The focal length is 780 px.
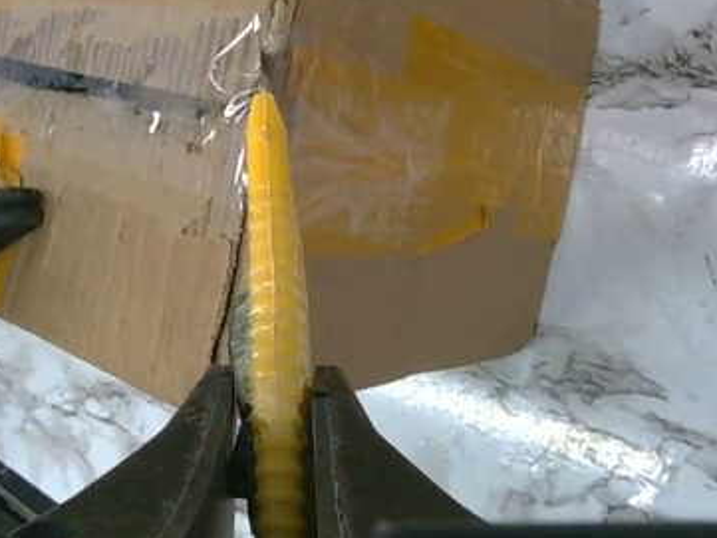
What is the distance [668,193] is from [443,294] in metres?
0.102

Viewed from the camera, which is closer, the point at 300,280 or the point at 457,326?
the point at 300,280

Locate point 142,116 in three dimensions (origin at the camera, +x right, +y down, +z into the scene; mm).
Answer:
(-57, -40, 201)

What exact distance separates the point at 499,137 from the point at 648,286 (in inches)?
3.53

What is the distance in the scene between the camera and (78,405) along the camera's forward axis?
52.0 cm

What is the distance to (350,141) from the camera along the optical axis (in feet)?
0.651

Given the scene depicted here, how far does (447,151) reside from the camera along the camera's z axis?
236mm

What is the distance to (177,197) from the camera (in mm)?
193

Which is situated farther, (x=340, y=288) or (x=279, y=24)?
(x=340, y=288)

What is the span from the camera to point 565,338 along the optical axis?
1.051 feet

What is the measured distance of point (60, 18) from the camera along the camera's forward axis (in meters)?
0.221

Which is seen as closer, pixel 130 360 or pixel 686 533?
pixel 686 533

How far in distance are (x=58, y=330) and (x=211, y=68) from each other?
0.095m

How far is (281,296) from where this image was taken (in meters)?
0.132

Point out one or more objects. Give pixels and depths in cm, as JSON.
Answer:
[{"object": "yellow utility knife", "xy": [273, 237], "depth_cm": 13.9}]

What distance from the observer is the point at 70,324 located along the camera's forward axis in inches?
8.75

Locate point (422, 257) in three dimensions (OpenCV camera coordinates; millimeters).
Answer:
(19, -4, 240)

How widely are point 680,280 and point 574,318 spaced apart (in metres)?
0.043
